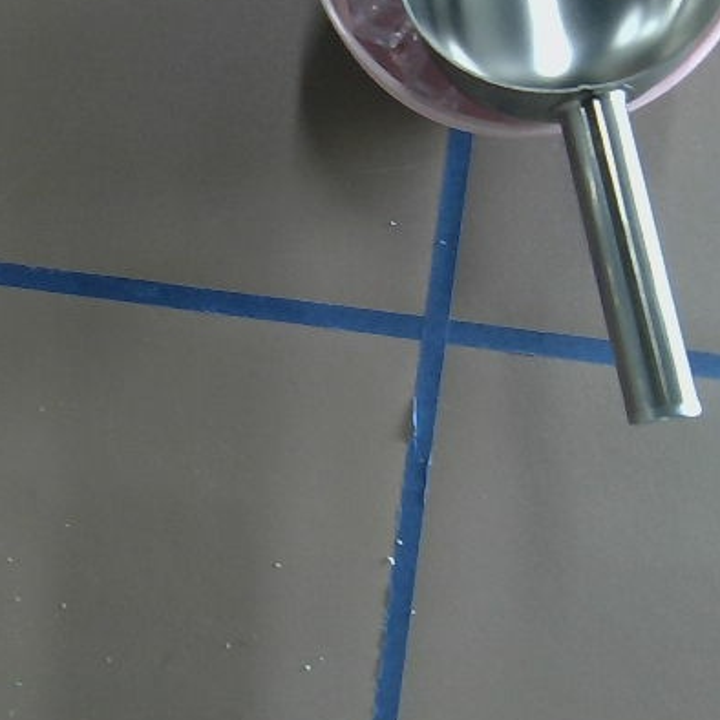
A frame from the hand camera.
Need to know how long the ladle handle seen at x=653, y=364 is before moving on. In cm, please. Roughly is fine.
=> 9 cm.
